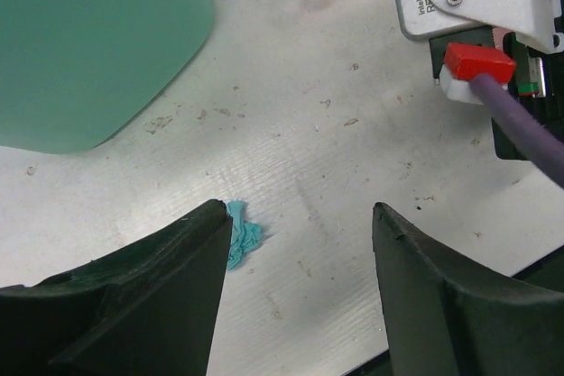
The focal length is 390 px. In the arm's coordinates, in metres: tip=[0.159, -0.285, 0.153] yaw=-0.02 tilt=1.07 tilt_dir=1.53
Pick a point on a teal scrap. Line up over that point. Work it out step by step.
Teal scrap: at (244, 233)
Where the gripper would land: (300, 221)
Error right in the picture ≈ -0.040 m
Error up in the picture ≈ -0.009 m
Picture right, in the arm's axes = (cos(yaw), sin(yaw)) = (cos(-0.02), sin(-0.02)) = (1.000, -0.020)
Picture up, in the arm's axes = (-sin(yaw), cos(yaw)) = (0.020, 1.000)
Move = error right · picture right + error up · picture up = -0.040 · (1.000, -0.020) + (-0.009) · (0.020, 1.000) = (-0.040, -0.008) m
Target = tip + move = (0.159, -0.285) + (-0.040, -0.008) = (0.119, -0.293) m
Length of the move = √((-0.040)² + (-0.008)²) = 0.041 m
Lined up before moving (within 0.02 m)? 0.041 ≥ 0.02, so no
